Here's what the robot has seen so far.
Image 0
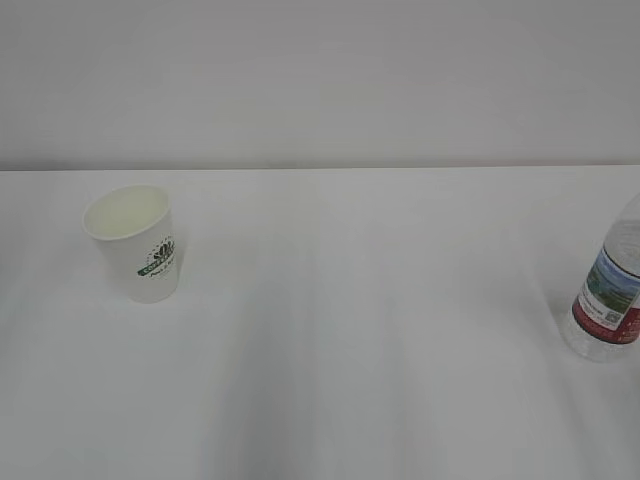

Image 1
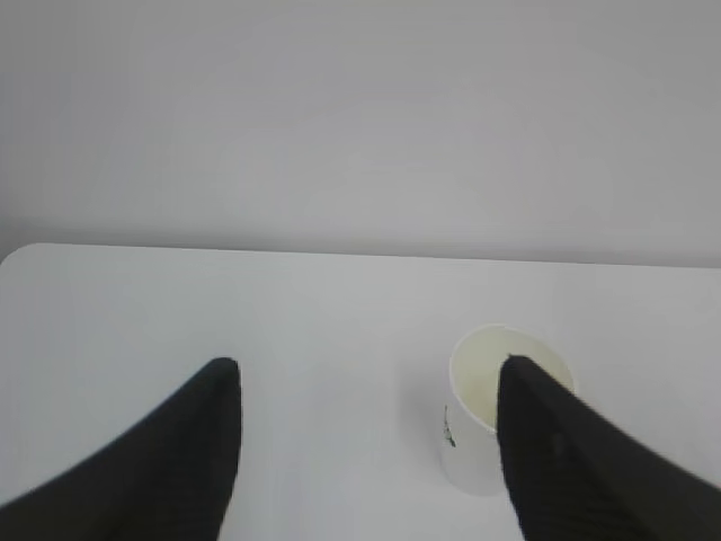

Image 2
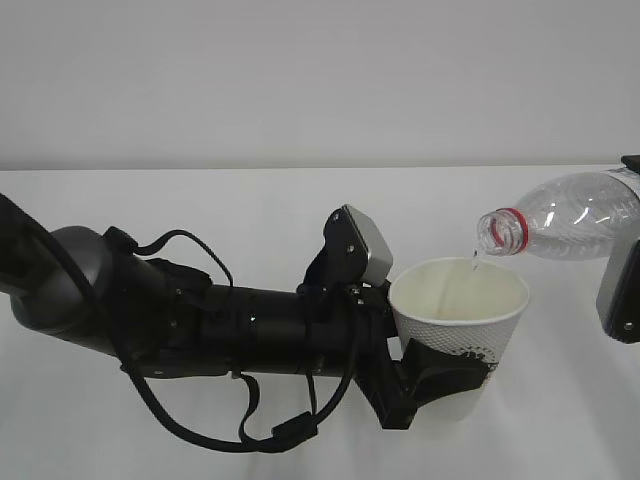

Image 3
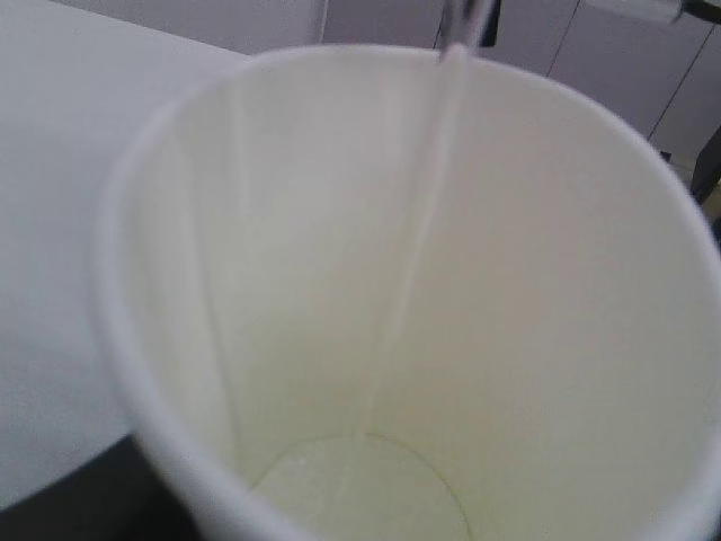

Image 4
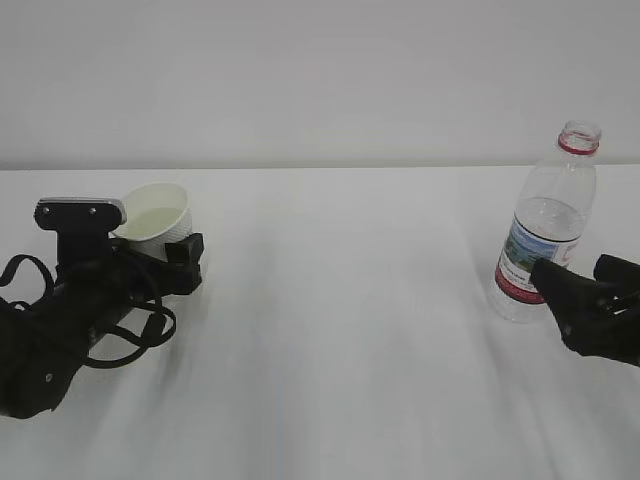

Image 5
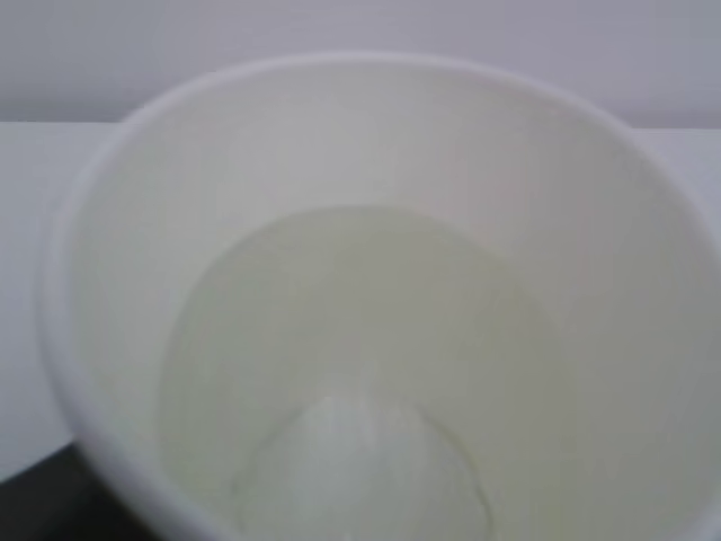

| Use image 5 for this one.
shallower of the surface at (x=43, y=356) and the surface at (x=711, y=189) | The surface at (x=43, y=356). |
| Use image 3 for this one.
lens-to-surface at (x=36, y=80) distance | 40.0 cm. |
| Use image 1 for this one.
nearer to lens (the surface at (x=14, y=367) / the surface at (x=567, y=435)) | The surface at (x=567, y=435). |
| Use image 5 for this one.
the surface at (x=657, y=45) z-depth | 33.9 cm. |
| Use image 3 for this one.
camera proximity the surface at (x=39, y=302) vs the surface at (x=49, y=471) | The surface at (x=49, y=471). |
